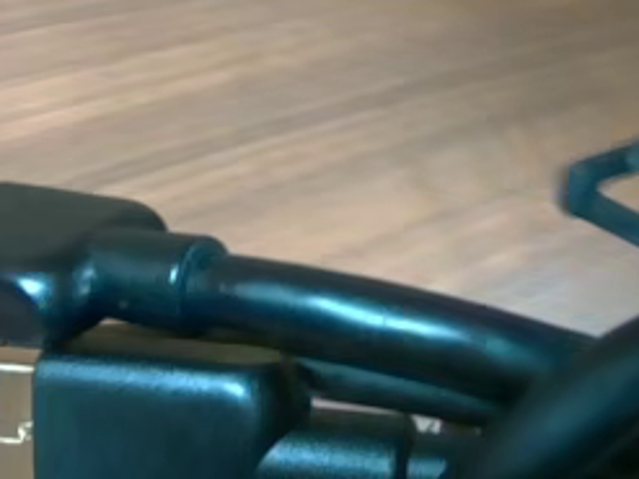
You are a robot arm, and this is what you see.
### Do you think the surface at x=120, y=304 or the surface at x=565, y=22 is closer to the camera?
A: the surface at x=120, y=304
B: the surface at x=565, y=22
A

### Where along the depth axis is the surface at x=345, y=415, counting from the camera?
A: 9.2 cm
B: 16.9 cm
A

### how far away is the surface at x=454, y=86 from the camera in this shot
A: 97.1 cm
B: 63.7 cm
B

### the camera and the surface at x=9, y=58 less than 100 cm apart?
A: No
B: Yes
B

